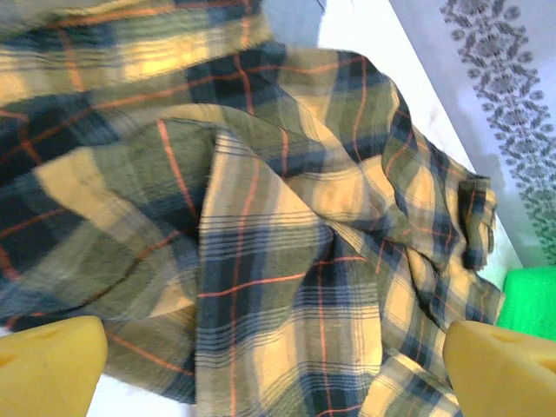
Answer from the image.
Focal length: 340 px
how far is the plaid shirt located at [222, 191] off the gripper centerline, left or right (cm)? Use a full sentence.
The horizontal offset in the image from the tool tip to the plaid shirt is 3.0cm left.
In the direction the gripper is pointing, how far off is the plaid shirt (cm)? Use a full sentence.
The forward distance from the fingertips along the approach axis to the plaid shirt is 11.0cm.
